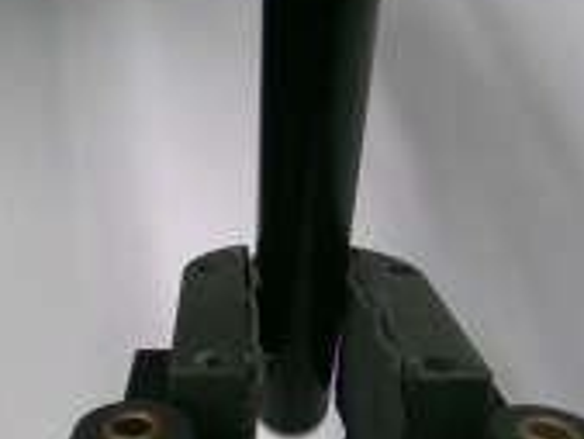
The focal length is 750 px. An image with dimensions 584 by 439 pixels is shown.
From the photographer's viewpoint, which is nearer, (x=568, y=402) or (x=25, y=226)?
(x=568, y=402)

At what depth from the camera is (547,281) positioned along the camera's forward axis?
0.578 ft

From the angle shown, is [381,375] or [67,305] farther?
[67,305]

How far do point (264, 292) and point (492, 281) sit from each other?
0.095 metres

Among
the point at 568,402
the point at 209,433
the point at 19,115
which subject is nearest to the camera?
the point at 209,433

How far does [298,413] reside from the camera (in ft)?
0.366

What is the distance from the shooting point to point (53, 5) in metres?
0.238

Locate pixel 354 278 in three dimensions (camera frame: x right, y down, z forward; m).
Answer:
(0.008, 0.008, 0.096)

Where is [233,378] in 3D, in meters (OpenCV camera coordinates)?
(-0.006, 0.016, 0.074)

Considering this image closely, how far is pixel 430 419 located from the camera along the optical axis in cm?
7.4

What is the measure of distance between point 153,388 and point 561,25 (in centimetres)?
18.2

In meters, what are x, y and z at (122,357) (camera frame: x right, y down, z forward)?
(-0.039, 0.032, 0.169)

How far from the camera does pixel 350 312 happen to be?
9.5cm

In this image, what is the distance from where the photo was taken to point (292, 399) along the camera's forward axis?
10.9 cm

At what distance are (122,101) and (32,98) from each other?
0.091 ft

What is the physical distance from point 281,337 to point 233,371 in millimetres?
26

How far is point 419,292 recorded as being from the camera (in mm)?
91

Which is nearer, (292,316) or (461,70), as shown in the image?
(292,316)

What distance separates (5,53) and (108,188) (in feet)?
0.216

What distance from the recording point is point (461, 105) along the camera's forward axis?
0.678 feet

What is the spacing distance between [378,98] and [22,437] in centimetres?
12.6

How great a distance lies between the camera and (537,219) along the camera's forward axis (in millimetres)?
186

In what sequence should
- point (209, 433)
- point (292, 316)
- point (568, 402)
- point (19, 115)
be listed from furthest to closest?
point (19, 115)
point (568, 402)
point (292, 316)
point (209, 433)
